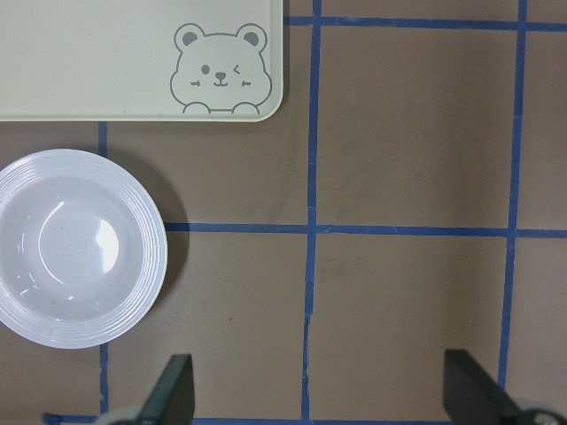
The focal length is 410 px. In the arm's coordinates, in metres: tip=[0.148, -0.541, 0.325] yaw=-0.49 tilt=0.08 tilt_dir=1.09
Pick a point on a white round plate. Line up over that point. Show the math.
White round plate: pixel (83, 243)
Going straight down, the gripper lands at: (297, 258)
Gap right in the picture ≈ -0.250 m
Gap up in the picture ≈ 0.022 m
Picture right, in the arm's axes = (cos(yaw), sin(yaw)) = (cos(-0.49), sin(-0.49)) = (0.882, -0.471)
Picture up, in the arm's axes = (-sin(yaw), cos(yaw)) = (0.471, 0.882)
Move = gap right × picture right + gap up × picture up = -0.250 × (0.882, -0.471) + 0.022 × (0.471, 0.882) = (-0.210, 0.137) m
New position = tip + move = (0.148, -0.541) + (-0.210, 0.137) = (-0.062, -0.404) m
Length of the move = √((-0.210)² + 0.137²) = 0.251 m
Lined up to begin with (within 0.02 m)? 0.251 ≥ 0.02, so no
